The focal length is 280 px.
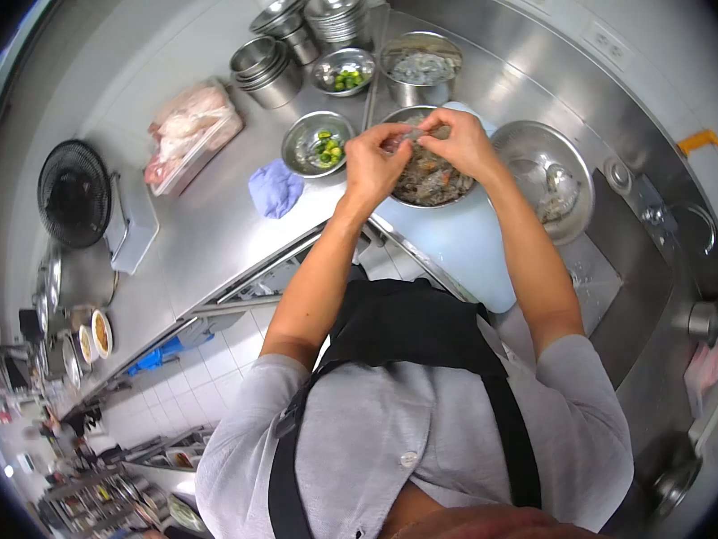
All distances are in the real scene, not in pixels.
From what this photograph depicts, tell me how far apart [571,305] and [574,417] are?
187 millimetres

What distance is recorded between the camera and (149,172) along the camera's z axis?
0.603 metres

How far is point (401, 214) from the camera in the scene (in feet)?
1.840

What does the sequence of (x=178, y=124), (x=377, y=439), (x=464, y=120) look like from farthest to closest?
(x=178, y=124) > (x=464, y=120) > (x=377, y=439)

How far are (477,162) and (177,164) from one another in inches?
29.74

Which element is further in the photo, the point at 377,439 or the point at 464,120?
the point at 464,120

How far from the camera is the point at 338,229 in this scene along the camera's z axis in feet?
1.234

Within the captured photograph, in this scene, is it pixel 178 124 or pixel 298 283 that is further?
pixel 178 124

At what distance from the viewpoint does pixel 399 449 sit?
163mm

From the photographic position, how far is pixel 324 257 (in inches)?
14.82

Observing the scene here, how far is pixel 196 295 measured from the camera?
722 mm

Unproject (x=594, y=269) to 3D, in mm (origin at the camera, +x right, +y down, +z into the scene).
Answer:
(839, 3, 714)

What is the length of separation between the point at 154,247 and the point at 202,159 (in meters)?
0.355

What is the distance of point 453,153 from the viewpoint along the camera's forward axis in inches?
13.33

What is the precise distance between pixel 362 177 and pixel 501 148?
32.3 centimetres

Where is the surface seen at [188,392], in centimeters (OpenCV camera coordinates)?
(-138.8, 99.4, 175.5)

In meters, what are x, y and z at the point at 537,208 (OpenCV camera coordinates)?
(0.383, -0.131, 0.493)

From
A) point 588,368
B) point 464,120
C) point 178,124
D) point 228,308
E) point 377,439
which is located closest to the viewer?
point 377,439

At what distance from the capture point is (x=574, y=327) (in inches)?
10.90

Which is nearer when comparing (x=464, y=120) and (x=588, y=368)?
(x=588, y=368)

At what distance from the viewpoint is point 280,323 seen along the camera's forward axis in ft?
1.207

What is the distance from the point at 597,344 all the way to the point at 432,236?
2.796 feet

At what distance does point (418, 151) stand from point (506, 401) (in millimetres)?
404
